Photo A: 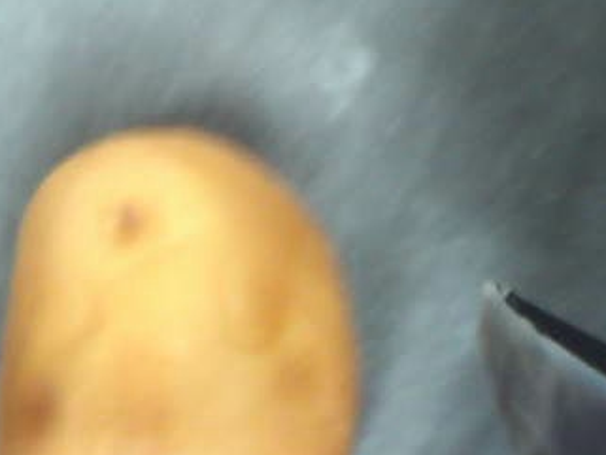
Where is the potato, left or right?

left

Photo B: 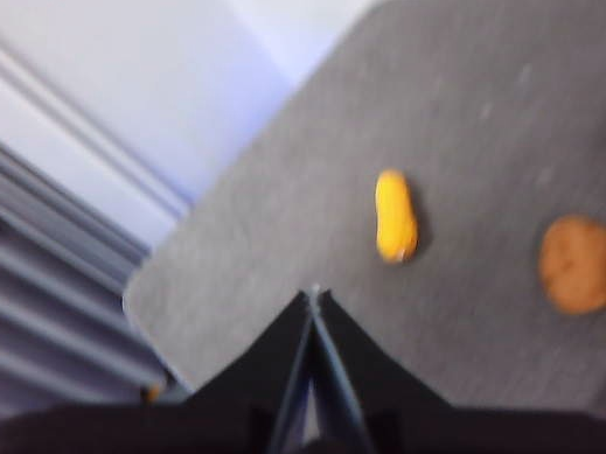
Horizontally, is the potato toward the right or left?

right

